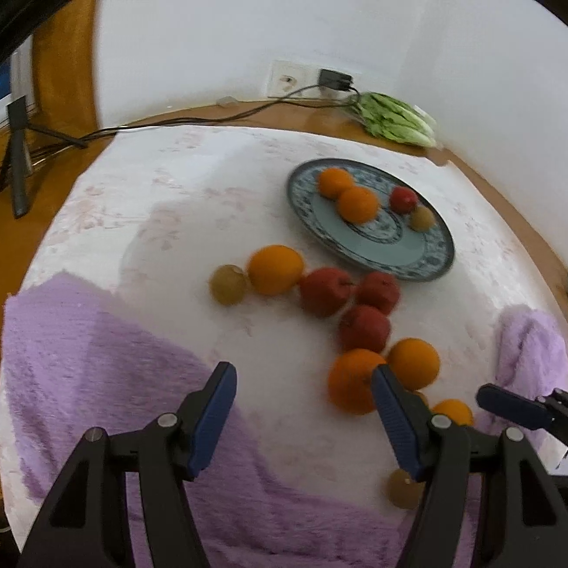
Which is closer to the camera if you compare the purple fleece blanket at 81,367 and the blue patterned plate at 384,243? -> purple fleece blanket
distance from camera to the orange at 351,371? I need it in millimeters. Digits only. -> 130
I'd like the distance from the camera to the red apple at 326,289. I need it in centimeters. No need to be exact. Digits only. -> 16
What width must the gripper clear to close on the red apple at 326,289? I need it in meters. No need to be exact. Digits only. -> 0.03
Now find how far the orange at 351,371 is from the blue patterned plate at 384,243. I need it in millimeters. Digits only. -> 143
